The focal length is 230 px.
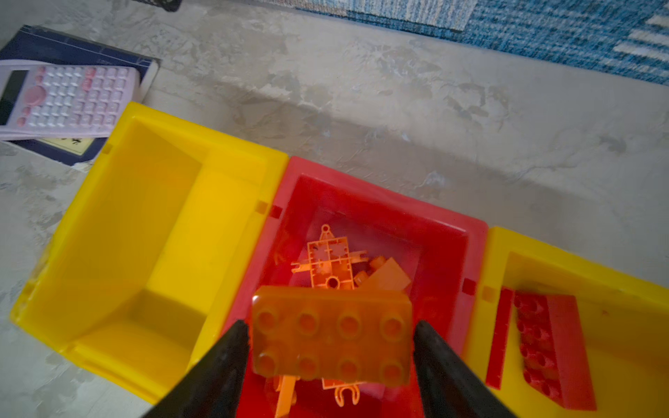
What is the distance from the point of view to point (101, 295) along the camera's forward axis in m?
0.17

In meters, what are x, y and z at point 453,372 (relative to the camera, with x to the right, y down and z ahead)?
(0.036, 0.045, 0.068)

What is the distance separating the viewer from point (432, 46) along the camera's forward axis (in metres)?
0.25

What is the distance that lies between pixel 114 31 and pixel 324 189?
1.106 ft

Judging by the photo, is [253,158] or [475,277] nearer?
[475,277]

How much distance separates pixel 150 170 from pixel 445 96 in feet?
0.88

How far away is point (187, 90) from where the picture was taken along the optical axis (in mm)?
253

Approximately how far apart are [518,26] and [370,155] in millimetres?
199

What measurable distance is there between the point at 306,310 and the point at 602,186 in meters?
0.28

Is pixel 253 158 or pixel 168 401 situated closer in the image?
pixel 168 401

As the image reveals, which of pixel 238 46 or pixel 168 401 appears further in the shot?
pixel 238 46

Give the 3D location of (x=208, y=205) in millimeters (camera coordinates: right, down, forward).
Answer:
(-114, 0, 220)

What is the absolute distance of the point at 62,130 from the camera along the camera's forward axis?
224mm

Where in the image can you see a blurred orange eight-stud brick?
[331,343]

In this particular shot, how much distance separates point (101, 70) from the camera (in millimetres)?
238

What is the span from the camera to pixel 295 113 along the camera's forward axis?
9.40 inches

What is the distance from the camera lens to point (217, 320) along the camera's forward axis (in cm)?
12.7

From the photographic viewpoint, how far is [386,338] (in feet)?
0.27

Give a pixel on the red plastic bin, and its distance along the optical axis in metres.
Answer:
[380, 202], 0.135 metres
